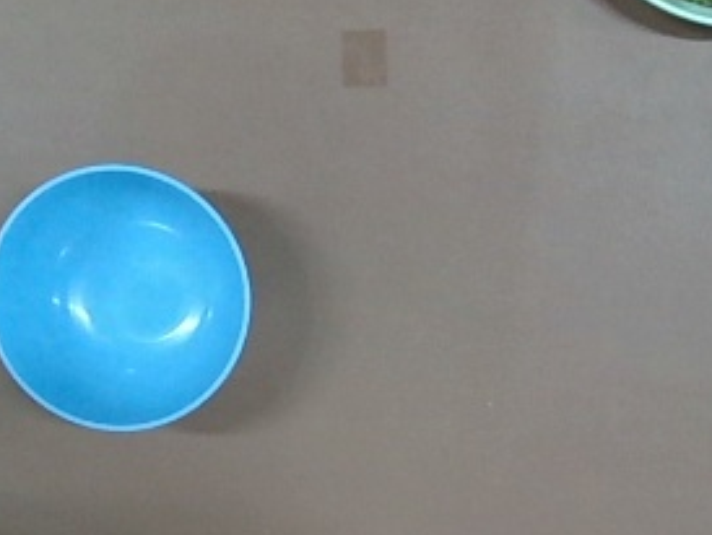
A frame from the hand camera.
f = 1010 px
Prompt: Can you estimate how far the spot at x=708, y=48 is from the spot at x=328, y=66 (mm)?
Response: Close to 204 millimeters.

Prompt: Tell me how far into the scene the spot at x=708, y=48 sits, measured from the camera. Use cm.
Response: 54.7 centimeters.

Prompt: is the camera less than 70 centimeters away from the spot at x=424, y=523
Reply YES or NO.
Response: YES

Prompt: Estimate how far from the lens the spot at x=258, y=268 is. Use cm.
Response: The spot at x=258, y=268 sits about 55.9 centimeters away.

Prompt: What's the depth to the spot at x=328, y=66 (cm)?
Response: It's 55.5 centimeters away.

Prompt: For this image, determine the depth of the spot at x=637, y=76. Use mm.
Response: 549 millimeters from the camera.

